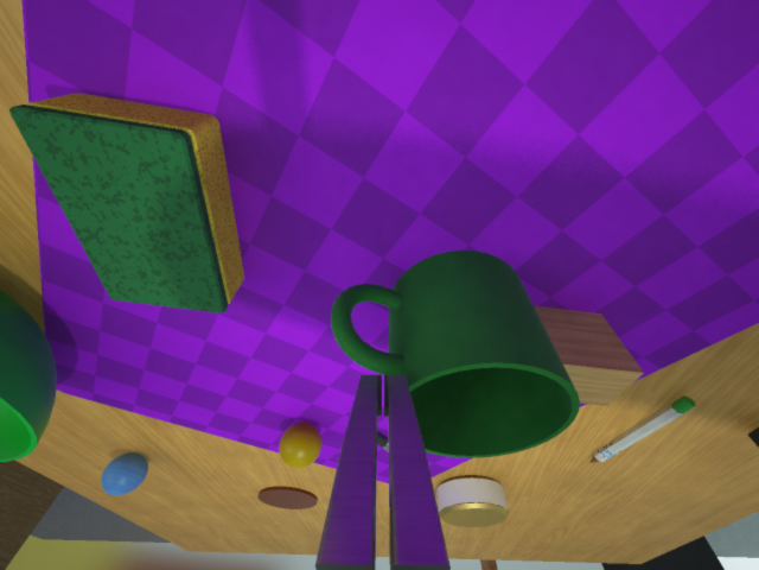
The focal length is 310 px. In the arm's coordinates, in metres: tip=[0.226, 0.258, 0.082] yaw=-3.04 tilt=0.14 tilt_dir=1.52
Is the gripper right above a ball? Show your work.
Ball: pixel (300, 445)
Spot straight below the gripper: (383, 358)
Gap right in the image ~ -0.076 m
Gap up in the image ~ -0.179 m
Image right, in the arm's axes = (cos(yaw), sin(yaw)) = (cos(-3.04), sin(-3.04)) = (-0.995, -0.101)
Image up, in the arm's axes = (-sin(yaw), cos(yaw)) = (0.101, -0.995)
Move = gap right * image right + gap up * image up = -0.076 * (-0.995, -0.101) + (-0.179) * (0.101, -0.995) = (0.058, 0.186) m
Goal = tip + move = (0.226, 0.258) + (0.058, 0.186) = (0.284, 0.444) m
Distance to move = sqrt(0.058**2 + 0.186**2) = 0.195 m
Lined up (within 0.02 m)? 0.195 >= 0.02, so no
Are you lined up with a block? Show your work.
Block: pixel (591, 354)
Spot straight below the gripper: (383, 358)
Gap right in the image ~ 0.118 m
Gap up in the image ~ -0.031 m
Image right, in the arm's axes = (cos(yaw), sin(yaw)) = (cos(-3.04), sin(-3.04)) = (-0.995, -0.101)
Image up, in the arm's axes = (-sin(yaw), cos(yaw)) = (0.101, -0.995)
Move = gap right * image right + gap up * image up = 0.118 * (-0.995, -0.101) + (-0.031) * (0.101, -0.995) = (-0.121, 0.019) m
Goal = tip + move = (0.226, 0.258) + (-0.121, 0.019) = (0.105, 0.277) m
Distance to move = sqrt((-0.121)**2 + 0.019**2) = 0.122 m
Lined up (within 0.02 m)? 0.122 >= 0.02, so no
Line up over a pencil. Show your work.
Pencil: pixel (644, 429)
Spot straight below the gripper: (383, 358)
Gap right in the image ~ 0.241 m
Gap up in the image ~ -0.176 m
Image right, in the arm's axes = (cos(yaw), sin(yaw)) = (cos(-3.04), sin(-3.04)) = (-0.995, -0.101)
Image up, in the arm's axes = (-sin(yaw), cos(yaw)) = (0.101, -0.995)
Move = gap right * image right + gap up * image up = 0.241 * (-0.995, -0.101) + (-0.176) * (0.101, -0.995) = (-0.258, 0.151) m
Goal = tip + move = (0.226, 0.258) + (-0.258, 0.151) = (-0.032, 0.409) m
Distance to move = sqrt((-0.258)**2 + 0.151**2) = 0.299 m
Lined up before the move (within 0.02 m)? 0.299 >= 0.02, so no
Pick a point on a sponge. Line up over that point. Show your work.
Sponge: pixel (141, 196)
Spot straight below the gripper: (383, 358)
Gap right in the image ~ -0.100 m
Gap up in the image ~ 0.060 m
Image right, in the arm's axes = (cos(yaw), sin(yaw)) = (cos(-3.04), sin(-3.04)) = (-0.995, -0.101)
Image up, in the arm's axes = (-sin(yaw), cos(yaw)) = (0.101, -0.995)
Move = gap right * image right + gap up * image up = -0.100 * (-0.995, -0.101) + 0.060 * (0.101, -0.995) = (0.106, -0.050) m
Goal = tip + move = (0.226, 0.258) + (0.106, -0.050) = (0.332, 0.208) m
Distance to move = sqrt(0.106**2 + (-0.050)**2) = 0.117 m
Lined up before the move (within 0.02 m)? 0.117 >= 0.02, so no
